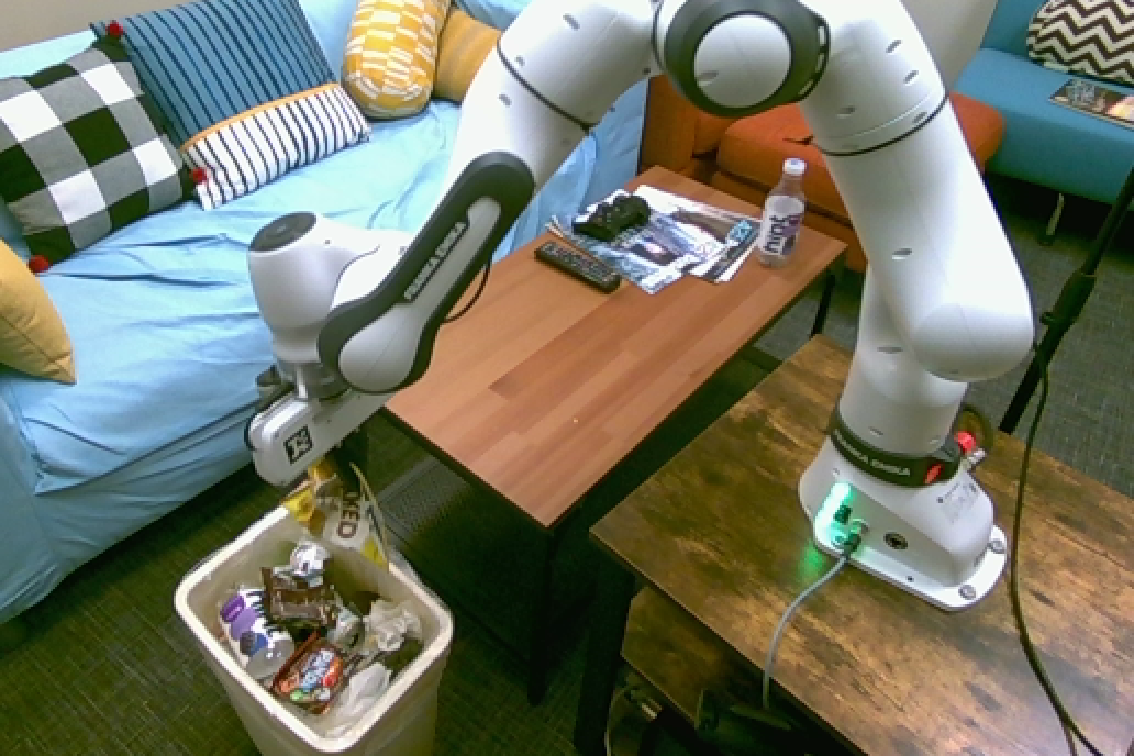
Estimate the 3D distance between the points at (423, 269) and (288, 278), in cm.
15.1
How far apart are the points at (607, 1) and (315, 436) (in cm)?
52.1
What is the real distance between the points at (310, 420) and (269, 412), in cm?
4.9
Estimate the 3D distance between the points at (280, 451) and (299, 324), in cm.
13.7
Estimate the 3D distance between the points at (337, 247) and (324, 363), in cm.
12.1
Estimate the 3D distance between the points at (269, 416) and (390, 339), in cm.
19.8
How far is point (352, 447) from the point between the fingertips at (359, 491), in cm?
7.3
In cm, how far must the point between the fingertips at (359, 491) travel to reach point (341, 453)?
7.8
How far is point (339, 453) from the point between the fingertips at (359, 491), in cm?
8.1
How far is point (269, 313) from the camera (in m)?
0.836
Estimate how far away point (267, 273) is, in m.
0.813
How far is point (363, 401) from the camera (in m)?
0.953
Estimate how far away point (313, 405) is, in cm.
89.3
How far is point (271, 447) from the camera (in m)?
0.862
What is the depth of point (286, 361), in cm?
86.9
